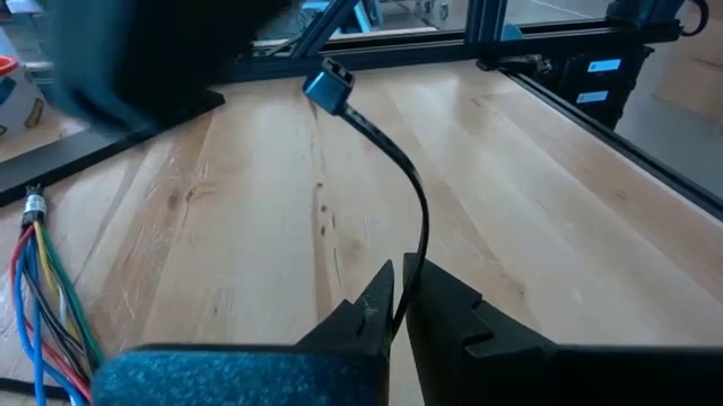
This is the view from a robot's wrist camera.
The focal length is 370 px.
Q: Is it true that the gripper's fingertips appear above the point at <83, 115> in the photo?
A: No.
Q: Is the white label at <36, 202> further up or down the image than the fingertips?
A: In the image, the white label at <36, 202> appears further up.
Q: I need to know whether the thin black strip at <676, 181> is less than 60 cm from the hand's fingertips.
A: yes
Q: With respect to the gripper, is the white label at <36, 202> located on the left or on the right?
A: With the gripper as reference, the white label at <36, 202> sits to the left.
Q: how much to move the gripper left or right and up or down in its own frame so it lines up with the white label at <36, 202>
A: Aligning the claw with the white label at <36, 202> in the gripper frame takes 22.0 cm to the left and 2.2 cm down.
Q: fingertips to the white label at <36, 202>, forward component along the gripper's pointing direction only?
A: The white label at <36, 202> lies ahead of the gripper tips, along the gripper axis, by 12.1 cm.
